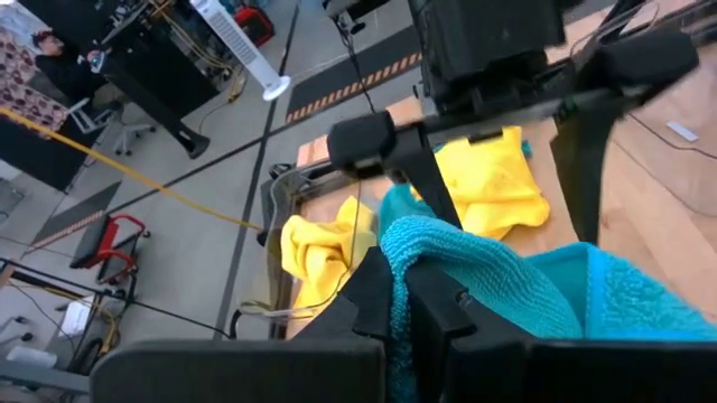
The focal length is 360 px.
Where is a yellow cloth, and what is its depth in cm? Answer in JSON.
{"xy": [317, 242], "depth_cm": 48.9}
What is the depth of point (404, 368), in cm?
7.9
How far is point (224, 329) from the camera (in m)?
1.953
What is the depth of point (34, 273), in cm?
255.3
